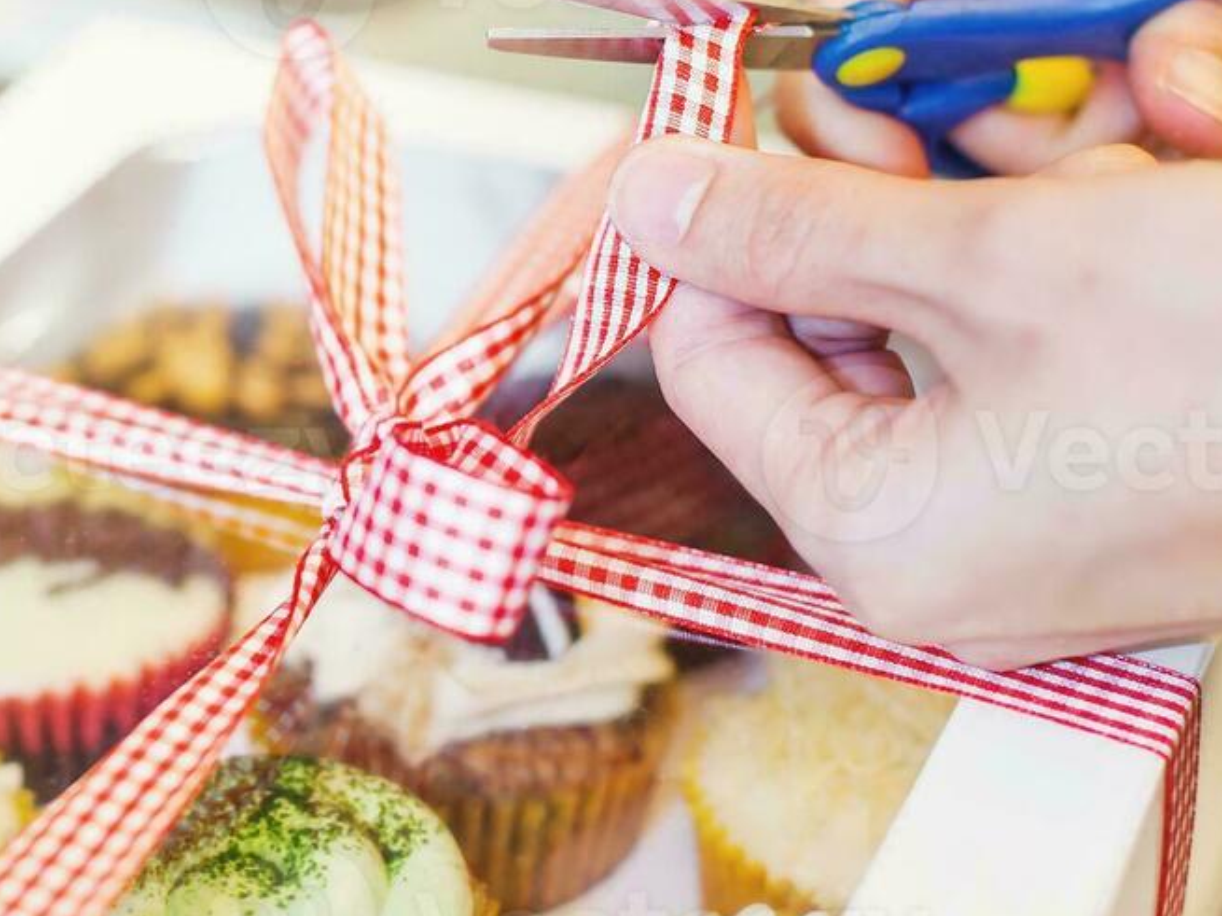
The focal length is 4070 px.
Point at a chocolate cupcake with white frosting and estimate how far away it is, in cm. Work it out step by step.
Pixel: (493, 730)
Opposite edges: (278, 668), (652, 778)
Span in the image = √((652 - 278)² + (778 - 668)²) = 390 px
Actual span ≈ 6.3 cm
Distance = focal length · actual span / span in the image = 4070 · 6.3 / 390 = 65.7 cm
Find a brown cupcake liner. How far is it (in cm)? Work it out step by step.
Pixel: (523, 823)
Opposite edges: (254, 735), (644, 829)
Span in the image = √((644 - 254)² + (829 - 735)²) = 401 px
Actual span ≈ 6.4 cm
Distance = focal length · actual span / span in the image = 4070 · 6.4 / 401 = 65.0 cm
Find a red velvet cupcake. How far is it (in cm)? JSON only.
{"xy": [30, 624], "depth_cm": 66.6}
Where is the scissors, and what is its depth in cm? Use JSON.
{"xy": [948, 34], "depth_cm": 68.4}
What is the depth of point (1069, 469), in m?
0.592
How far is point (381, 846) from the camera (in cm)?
61.8
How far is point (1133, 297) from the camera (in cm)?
58.8
